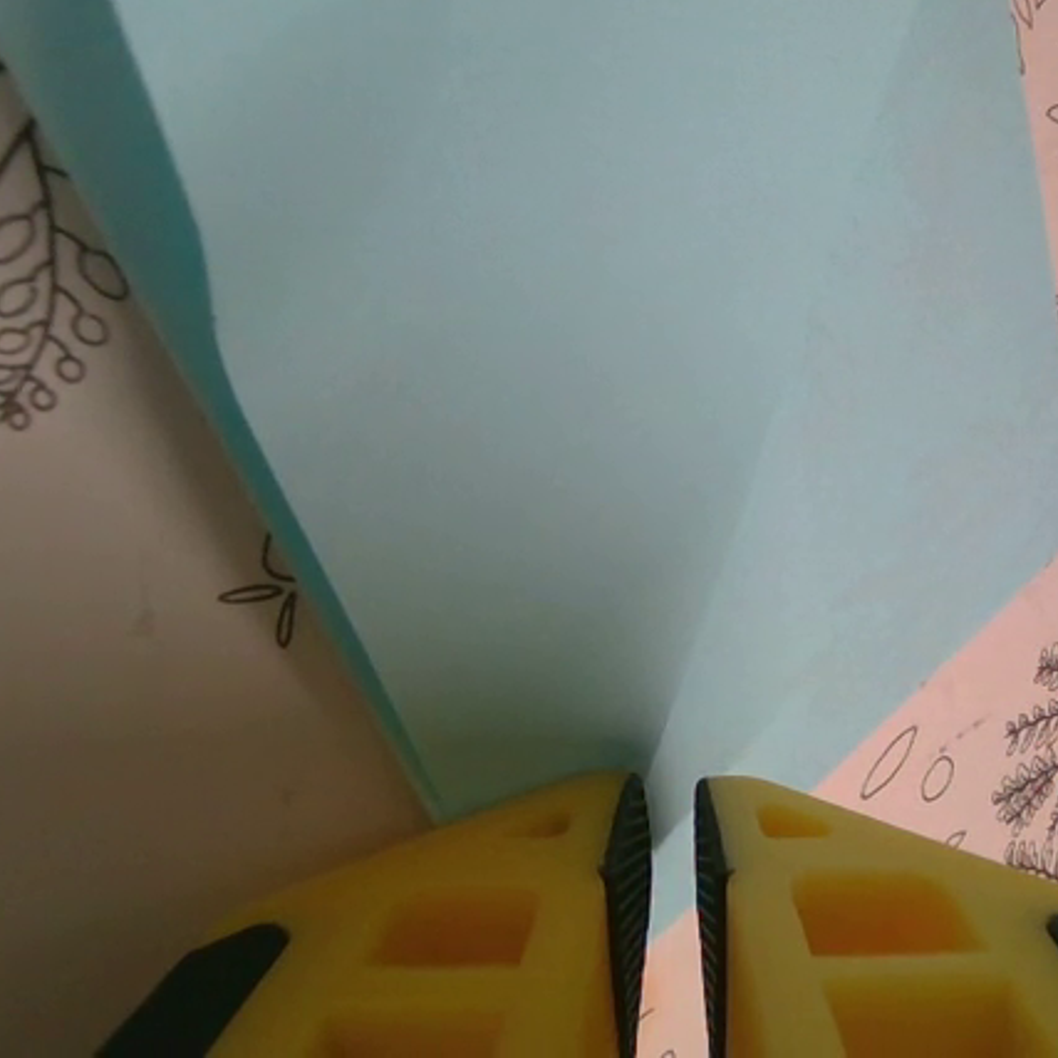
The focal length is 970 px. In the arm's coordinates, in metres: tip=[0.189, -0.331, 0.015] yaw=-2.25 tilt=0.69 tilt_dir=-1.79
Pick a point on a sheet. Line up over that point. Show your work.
Sheet: pixel (590, 315)
Spot straight below the gripper: (652, 808)
Error right in the image ≈ -0.008 m
Error up in the image ≈ 0.049 m
Image right, in the arm's axes = (cos(yaw), sin(yaw)) = (cos(-2.25), sin(-2.25)) = (-0.628, -0.778)
Image up, in the arm's axes = (-sin(yaw), cos(yaw)) = (0.778, -0.628)
Move = error right × image right + error up × image up = -0.008 × (-0.628, -0.778) + 0.049 × (0.778, -0.628) = (0.043, -0.025) m
New position = tip + move = (0.189, -0.331) + (0.043, -0.025) = (0.232, -0.356) m
Length of the move = √(0.043² + (-0.025)²) = 0.050 m
Already lined up (within 0.02 m)? 0.050 ≥ 0.02, so no
